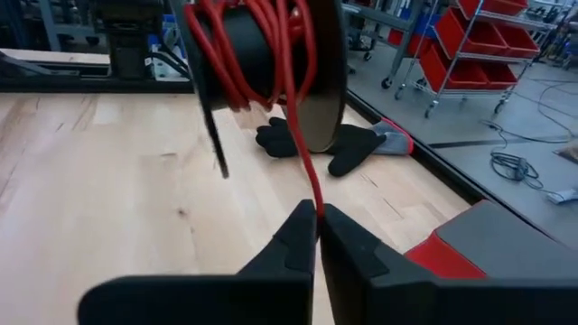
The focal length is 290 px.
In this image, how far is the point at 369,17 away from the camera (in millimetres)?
3183

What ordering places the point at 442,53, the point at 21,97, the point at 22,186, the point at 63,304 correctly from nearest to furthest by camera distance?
the point at 63,304 < the point at 22,186 < the point at 21,97 < the point at 442,53

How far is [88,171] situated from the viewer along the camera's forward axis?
28.4cm

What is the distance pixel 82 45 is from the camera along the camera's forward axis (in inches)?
88.13

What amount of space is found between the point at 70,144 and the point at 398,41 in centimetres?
342.0

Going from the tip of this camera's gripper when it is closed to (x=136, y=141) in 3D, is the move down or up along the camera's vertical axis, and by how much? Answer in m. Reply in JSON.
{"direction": "up", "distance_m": 0.045}

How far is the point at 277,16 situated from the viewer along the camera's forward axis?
0.080 m

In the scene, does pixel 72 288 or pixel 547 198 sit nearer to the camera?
pixel 72 288

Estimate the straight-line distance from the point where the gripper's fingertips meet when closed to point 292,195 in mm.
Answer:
199

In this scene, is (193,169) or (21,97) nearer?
(193,169)

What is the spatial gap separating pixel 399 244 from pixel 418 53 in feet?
10.177

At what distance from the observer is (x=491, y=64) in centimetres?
288.5

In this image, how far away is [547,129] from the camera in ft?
9.745

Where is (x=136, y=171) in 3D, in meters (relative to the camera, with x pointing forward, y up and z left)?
(0.296, -0.007, 0.157)

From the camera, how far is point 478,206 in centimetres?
25.2

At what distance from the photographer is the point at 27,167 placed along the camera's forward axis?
0.899 feet

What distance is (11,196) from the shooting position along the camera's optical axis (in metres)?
0.244

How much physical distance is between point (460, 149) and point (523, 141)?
34.90 inches

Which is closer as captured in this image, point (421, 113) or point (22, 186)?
point (22, 186)

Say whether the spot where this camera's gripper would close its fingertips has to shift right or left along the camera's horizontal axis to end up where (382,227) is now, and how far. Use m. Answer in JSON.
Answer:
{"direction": "right", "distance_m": 0.081}

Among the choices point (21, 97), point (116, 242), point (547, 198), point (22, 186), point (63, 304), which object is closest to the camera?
point (63, 304)

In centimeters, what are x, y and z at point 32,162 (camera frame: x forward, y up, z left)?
(28.0, 0.1, 25.0)

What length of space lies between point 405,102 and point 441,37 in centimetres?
65.4

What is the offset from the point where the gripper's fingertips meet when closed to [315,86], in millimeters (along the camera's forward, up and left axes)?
(-24, 41, 3)

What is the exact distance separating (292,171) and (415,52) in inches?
120.67

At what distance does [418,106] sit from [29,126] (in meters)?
3.094

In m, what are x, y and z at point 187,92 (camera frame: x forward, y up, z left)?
(0.468, 0.115, 0.167)
